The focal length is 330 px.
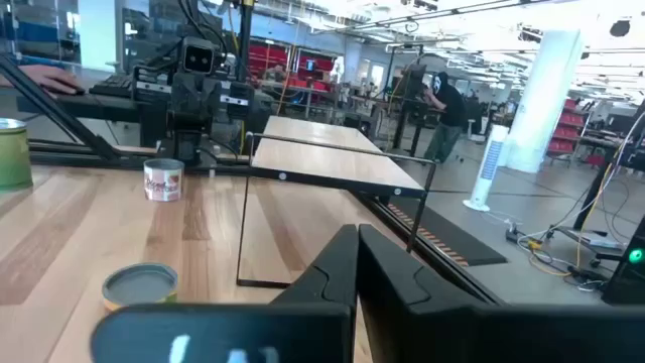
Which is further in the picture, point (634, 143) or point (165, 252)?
point (634, 143)

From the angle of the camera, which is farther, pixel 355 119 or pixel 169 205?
pixel 355 119

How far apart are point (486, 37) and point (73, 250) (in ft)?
18.266

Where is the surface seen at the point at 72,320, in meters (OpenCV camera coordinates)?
(-0.233, 0.126, 0.294)

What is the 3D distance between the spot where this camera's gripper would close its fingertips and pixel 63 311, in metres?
0.338

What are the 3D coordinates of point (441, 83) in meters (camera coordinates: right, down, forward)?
(1.596, -1.365, 4.421)

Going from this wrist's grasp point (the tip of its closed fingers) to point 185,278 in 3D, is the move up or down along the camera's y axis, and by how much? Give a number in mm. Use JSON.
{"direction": "down", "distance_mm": 94}

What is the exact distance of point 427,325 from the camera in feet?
0.172

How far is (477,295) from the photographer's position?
1.412 feet

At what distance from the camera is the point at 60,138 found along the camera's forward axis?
27.02 inches

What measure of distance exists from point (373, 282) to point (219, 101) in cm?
53.9

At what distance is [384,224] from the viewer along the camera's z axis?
0.633 metres

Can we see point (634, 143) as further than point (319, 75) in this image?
No

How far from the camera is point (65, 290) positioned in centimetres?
32.6

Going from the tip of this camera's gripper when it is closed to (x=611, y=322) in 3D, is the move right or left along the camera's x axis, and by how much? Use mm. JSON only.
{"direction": "right", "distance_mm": 19}

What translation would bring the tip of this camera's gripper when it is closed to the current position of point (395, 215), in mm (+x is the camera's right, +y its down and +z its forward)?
(127, 45, 527)

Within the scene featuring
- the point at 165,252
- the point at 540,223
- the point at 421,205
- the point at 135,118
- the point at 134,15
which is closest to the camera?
the point at 421,205

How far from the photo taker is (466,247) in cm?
259.3

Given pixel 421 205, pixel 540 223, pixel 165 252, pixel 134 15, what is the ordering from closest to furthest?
pixel 421 205 < pixel 165 252 < pixel 540 223 < pixel 134 15

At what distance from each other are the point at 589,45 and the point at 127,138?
540.7 cm

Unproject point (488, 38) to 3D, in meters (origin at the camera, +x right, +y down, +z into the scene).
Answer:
(2.399, -2.121, 4.731)

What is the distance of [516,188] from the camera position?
4518 mm

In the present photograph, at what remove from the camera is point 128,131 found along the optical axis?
3.493 ft

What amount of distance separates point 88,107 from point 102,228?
714mm

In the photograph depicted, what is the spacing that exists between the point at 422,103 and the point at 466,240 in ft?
7.744

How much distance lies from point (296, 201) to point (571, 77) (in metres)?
5.092

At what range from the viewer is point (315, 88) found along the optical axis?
4.633 meters
